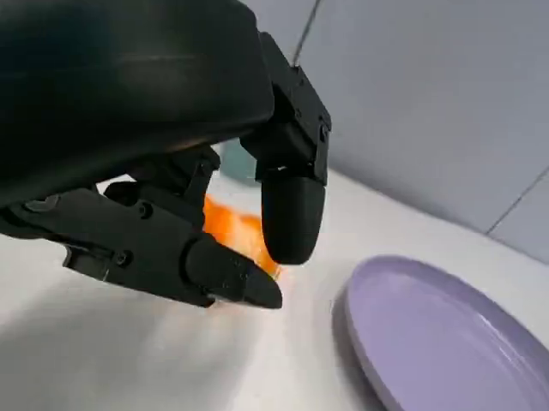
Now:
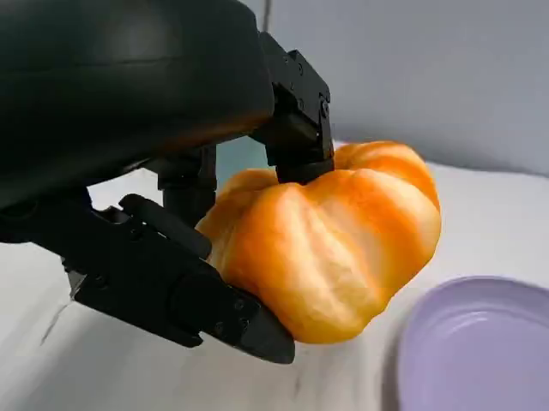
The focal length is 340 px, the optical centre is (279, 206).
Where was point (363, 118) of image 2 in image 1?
[353, 146]
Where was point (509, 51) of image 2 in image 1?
[469, 118]
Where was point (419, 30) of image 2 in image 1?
[407, 87]
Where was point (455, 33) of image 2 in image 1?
[433, 96]
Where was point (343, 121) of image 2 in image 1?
[337, 145]
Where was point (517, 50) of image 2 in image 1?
[474, 119]
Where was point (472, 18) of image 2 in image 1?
[446, 87]
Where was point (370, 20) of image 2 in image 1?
[372, 71]
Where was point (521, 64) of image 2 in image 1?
[476, 129]
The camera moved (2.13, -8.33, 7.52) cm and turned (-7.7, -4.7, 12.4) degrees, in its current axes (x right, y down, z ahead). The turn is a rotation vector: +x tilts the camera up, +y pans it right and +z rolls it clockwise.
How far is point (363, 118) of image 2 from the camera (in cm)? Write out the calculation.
Same point in image 1: (353, 146)
Lens distortion: small
Without the rotation = (353, 146) rotated by (7.7, 4.7, -12.4) degrees = (365, 77)
Shift in y = 77 - 118 = -41 px
Pixels from centre = 77 - 206 = -129 px
Depth = (focal length * move down - pixels from centre * move ahead) / shift = (340 * (-8.33) - (-129) * 7.52) / (-41) = (-2832.2 - (-970.08)) / (-41) = -1862.12 / (-41) = 45.4 cm
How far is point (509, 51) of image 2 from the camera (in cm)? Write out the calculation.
Same point in image 1: (469, 118)
Lens distortion: small
Without the rotation = (469, 118) rotated by (7.7, 4.7, -12.4) degrees = (488, 14)
Shift in y = 14 - 51 = -37 px
Pixels from centre = 14 - 206 = -192 px
Depth = (focal length * move down - pixels from centre * move ahead) / shift = (340 * (-8.33) - (-192) * 7.52) / (-37) = (-2832.2 - (-1443.84)) / (-37) = -1388.36 / (-37) = 37.5 cm
